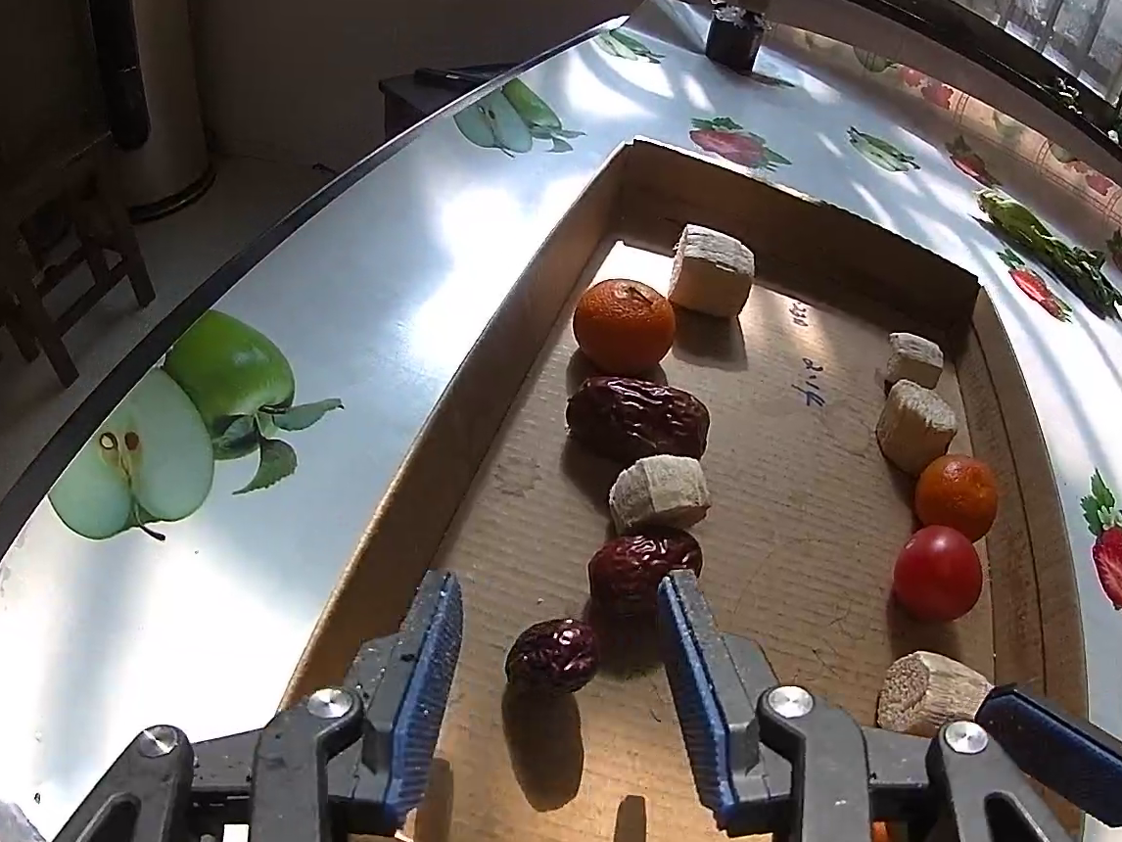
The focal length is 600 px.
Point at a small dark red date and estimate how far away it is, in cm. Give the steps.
Location: (551, 656)
Endpoints: (506, 656), (598, 656)
Apparent span = 598 − 506 = 92 px
True span ≈ 2.0 cm
Distance from the camera = focal length × true span / apparent span = 600 × 2.0 / 92 = 13.0 cm
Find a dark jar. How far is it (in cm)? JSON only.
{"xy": [740, 29], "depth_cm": 50.5}
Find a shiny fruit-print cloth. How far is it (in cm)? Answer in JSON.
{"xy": [221, 397], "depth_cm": 17.1}
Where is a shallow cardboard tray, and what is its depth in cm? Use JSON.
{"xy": [407, 475], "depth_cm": 13.9}
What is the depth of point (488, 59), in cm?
124.0
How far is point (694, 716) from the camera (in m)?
0.09
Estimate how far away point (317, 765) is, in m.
0.07
